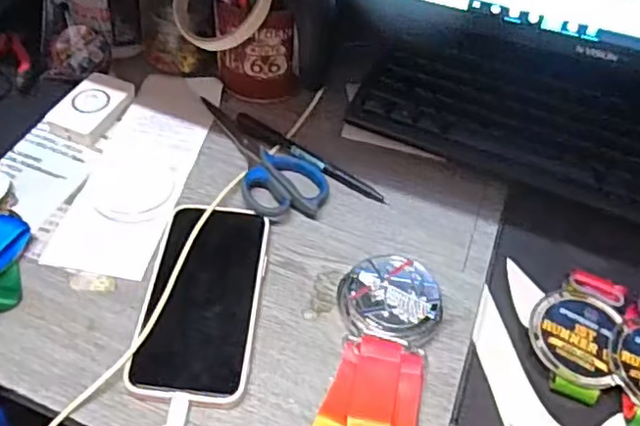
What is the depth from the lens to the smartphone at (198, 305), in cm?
44.2
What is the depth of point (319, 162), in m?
0.536
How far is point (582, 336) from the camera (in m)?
0.414
